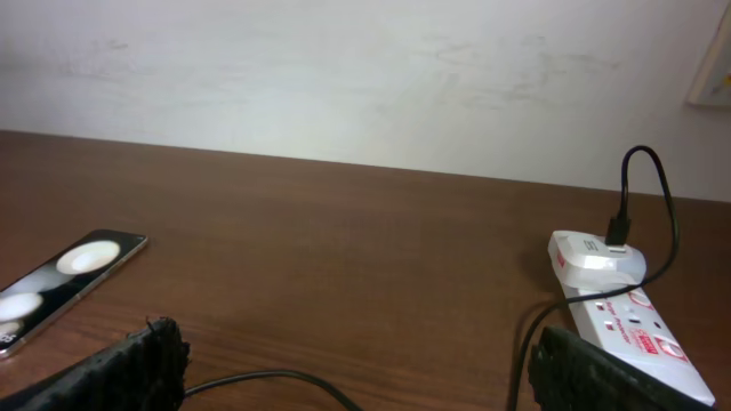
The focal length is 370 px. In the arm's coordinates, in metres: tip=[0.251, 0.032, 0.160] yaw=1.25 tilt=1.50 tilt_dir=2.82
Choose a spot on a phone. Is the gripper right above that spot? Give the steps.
Phone: pixel (37, 298)
Going straight down, the gripper lands: below the image
Error right in the image ≈ -0.295 m
Error up in the image ≈ 0.185 m
Image right, in the arm's axes = (cos(yaw), sin(yaw)) = (cos(1.25), sin(1.25)) = (0.315, 0.949)
Image up, in the arm's axes = (-sin(yaw), cos(yaw)) = (-0.949, 0.315)
Move = error right · image right + error up · image up = -0.295 · (0.315, 0.949) + 0.185 · (-0.949, 0.315) = (-0.268, -0.222) m
New position = tip + move = (0.251, 0.032) + (-0.268, -0.222) = (-0.017, -0.190) m
Length of the move = √((-0.268)² + (-0.222)²) = 0.348 m
Lined up (within 0.02 m)? 0.348 ≥ 0.02, so no
